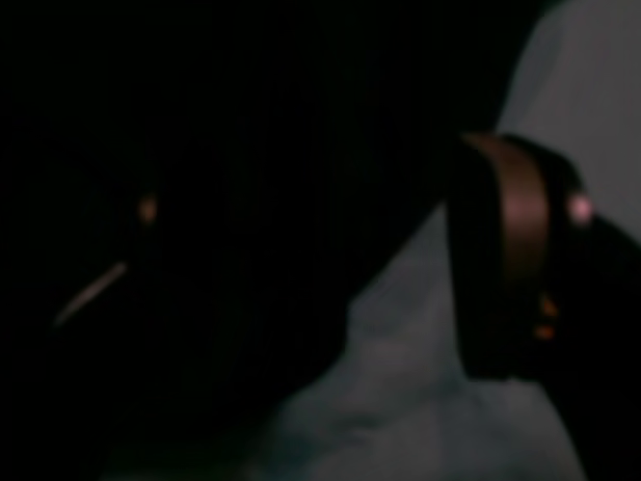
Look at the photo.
* **farther object (pixel (x=581, y=22) | pixel (x=427, y=459)):** Pixel (x=427, y=459)
* **depth at pixel (x=423, y=269):** 171 millimeters
* **distance camera to pixel (x=570, y=454):** 176 millimeters
